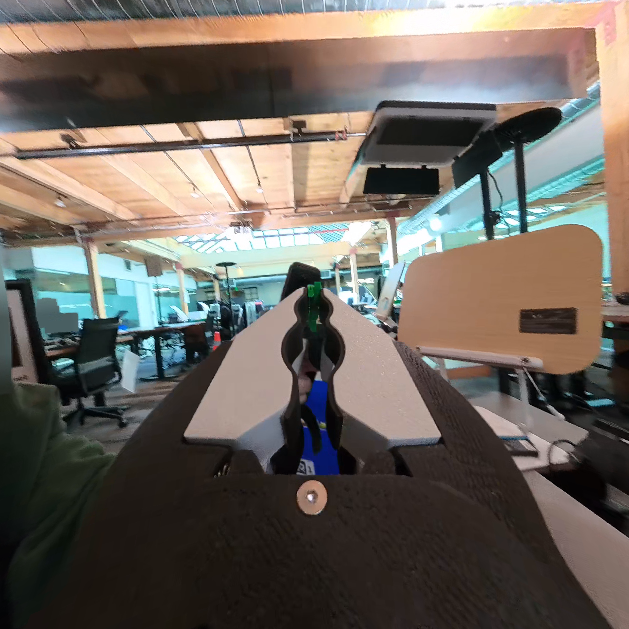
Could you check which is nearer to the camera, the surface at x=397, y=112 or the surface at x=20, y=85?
surface at x=397, y=112
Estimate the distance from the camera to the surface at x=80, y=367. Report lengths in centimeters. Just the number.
221
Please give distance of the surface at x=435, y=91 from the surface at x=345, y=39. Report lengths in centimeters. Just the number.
80
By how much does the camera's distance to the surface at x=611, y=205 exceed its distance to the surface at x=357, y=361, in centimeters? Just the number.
196
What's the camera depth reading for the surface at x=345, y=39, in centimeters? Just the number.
194
